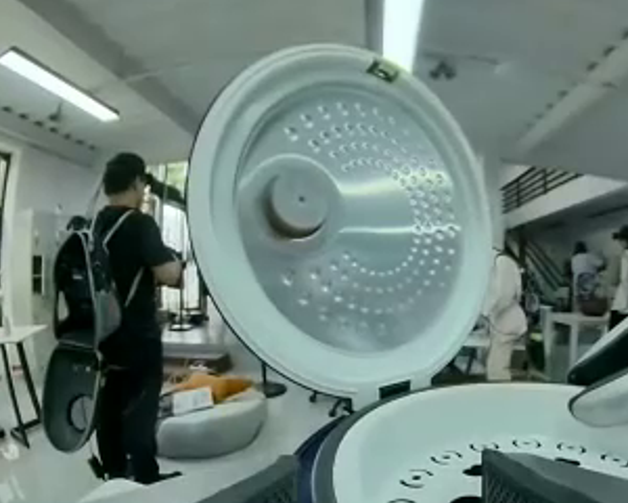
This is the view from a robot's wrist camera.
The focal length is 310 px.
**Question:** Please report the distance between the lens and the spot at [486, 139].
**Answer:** 11.1 ft

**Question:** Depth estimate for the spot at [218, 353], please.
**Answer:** 12.1 ft

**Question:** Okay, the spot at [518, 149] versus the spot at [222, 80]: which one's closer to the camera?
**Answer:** The spot at [222, 80]

